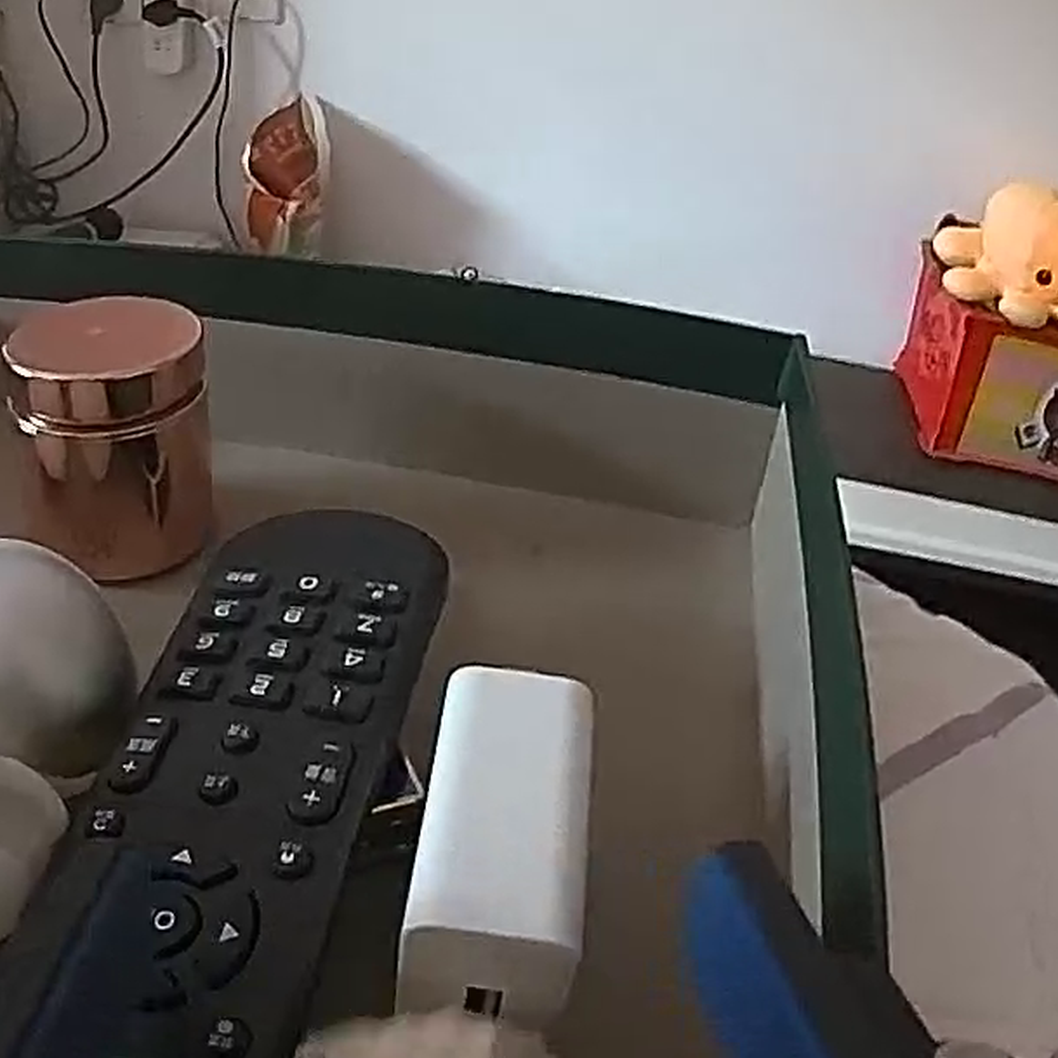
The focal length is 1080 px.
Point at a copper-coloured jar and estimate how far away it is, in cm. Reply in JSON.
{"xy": [110, 417], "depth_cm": 21.6}
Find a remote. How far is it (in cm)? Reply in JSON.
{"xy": [207, 848], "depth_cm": 14.5}
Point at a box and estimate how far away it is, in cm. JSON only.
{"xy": [999, 395], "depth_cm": 89.5}
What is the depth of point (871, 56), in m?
0.930
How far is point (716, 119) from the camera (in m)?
1.014
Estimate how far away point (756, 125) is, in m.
1.008
